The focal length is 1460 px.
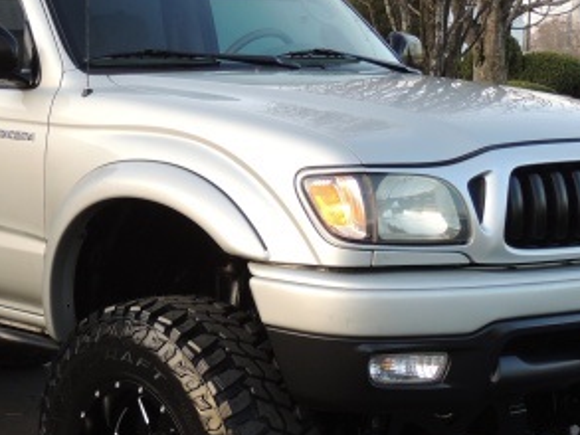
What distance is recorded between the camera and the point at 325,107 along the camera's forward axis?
403cm

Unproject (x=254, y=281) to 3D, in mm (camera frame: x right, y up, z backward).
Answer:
(-90, -163, -3689)

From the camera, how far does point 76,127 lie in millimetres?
4262

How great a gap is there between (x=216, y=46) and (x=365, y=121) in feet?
3.81

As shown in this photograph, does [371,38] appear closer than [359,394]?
No

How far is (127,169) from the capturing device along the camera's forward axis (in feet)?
13.2

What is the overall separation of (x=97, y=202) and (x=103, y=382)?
51cm

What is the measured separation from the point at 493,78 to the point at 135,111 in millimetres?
9874

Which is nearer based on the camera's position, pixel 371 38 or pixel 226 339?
pixel 226 339

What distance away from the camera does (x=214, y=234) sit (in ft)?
12.3

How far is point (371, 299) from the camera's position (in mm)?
3536

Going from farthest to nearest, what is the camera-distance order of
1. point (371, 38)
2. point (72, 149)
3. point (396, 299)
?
point (371, 38) > point (72, 149) > point (396, 299)

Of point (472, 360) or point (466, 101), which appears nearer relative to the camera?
point (472, 360)

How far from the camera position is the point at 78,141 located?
423 centimetres

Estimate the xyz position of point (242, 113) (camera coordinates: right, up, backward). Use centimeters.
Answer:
(-13, 28, -391)

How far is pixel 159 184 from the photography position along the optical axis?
3.91 metres

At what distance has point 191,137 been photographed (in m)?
3.93

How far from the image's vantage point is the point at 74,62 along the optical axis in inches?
177

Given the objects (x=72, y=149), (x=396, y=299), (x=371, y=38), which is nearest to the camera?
(x=396, y=299)

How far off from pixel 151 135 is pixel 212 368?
725 millimetres

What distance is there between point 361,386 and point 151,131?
99cm

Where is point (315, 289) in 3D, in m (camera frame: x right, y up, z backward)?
(0.06, -0.18, -3.56)

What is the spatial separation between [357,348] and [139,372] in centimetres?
66
